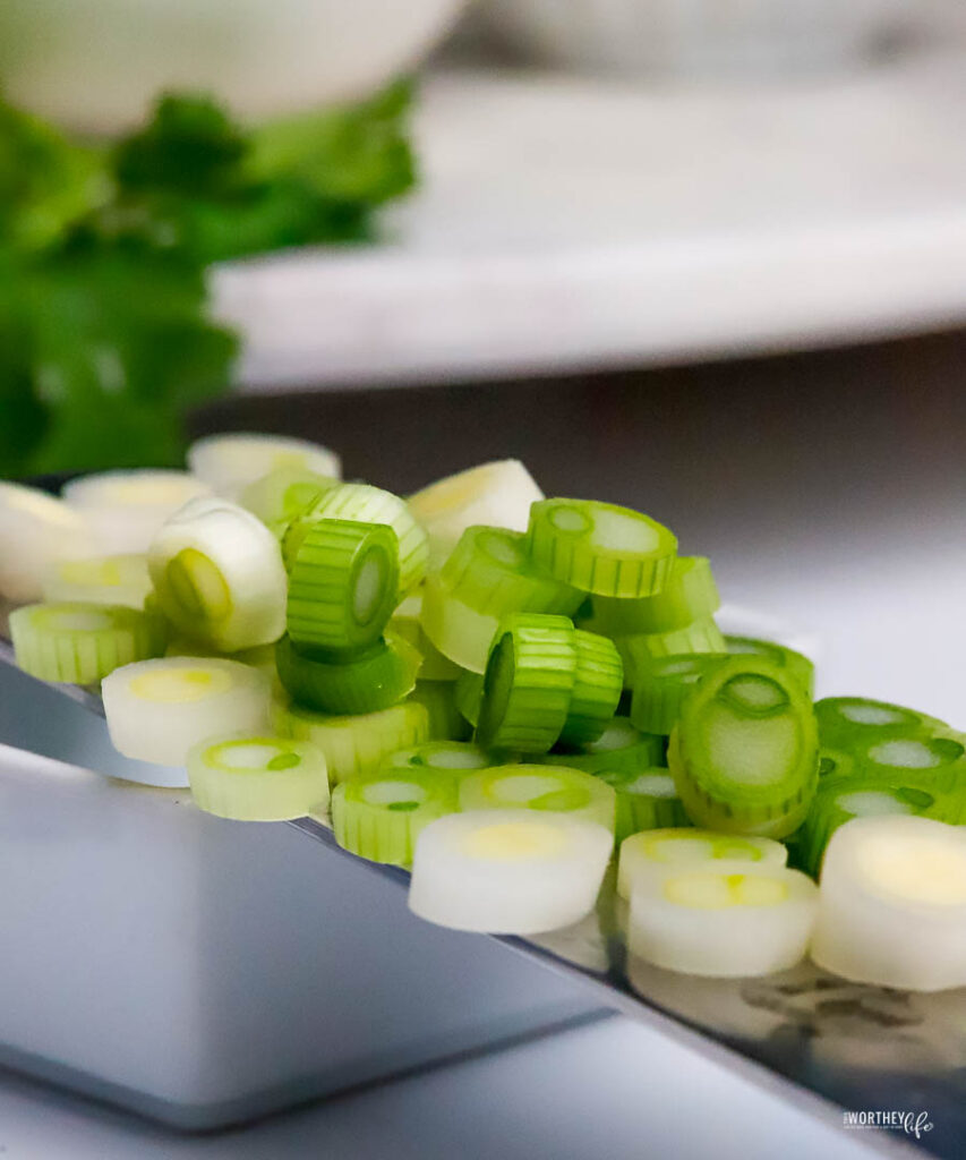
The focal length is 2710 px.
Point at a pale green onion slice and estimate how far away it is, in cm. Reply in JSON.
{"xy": [507, 870], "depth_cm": 16.5}
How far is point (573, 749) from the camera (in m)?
0.190
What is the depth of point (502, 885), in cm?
16.5
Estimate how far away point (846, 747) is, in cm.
18.9
